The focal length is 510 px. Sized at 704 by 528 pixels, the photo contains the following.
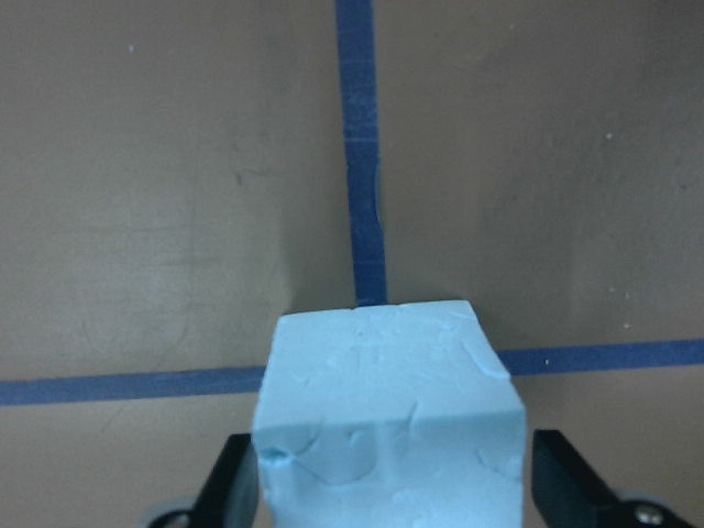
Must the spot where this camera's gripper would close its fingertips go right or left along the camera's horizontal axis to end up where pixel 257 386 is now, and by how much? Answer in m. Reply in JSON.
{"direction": "left", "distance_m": 0.045}

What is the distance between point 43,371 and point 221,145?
3.92 inches

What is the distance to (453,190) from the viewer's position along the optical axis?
5.99 inches

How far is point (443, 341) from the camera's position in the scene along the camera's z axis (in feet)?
0.455

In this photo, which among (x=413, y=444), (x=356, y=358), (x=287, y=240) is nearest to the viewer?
(x=413, y=444)

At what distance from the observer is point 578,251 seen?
159mm

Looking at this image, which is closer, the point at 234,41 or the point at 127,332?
the point at 234,41

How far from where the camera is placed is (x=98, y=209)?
0.503ft

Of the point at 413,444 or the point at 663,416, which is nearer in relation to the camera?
the point at 413,444

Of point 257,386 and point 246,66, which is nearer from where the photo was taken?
point 246,66

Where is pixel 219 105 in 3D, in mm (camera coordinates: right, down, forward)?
(-38, -45, 144)

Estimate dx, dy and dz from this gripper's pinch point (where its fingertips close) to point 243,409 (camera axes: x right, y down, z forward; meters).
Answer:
(-0.050, -0.007, 0.017)

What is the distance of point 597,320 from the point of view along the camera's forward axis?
6.57 inches

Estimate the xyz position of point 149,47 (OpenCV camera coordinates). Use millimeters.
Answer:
(-56, -59, 138)

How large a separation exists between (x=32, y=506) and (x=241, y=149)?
159 mm

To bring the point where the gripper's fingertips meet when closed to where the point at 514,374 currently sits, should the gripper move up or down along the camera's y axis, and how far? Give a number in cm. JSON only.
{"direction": "up", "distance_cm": 2.0}

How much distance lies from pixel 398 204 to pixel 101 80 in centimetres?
9.0

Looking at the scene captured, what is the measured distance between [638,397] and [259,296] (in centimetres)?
13.4

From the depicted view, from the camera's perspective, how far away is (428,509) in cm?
11.7

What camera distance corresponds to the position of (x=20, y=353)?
16.9cm

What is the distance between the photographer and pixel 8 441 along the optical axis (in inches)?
7.13

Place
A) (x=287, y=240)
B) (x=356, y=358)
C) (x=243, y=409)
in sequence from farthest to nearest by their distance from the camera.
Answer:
(x=243, y=409), (x=287, y=240), (x=356, y=358)

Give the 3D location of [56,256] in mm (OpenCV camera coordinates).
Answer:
(-92, -2, 158)

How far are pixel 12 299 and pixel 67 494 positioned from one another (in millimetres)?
79

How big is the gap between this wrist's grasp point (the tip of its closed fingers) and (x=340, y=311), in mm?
45

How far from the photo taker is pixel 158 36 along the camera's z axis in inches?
5.41

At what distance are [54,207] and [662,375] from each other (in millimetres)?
204
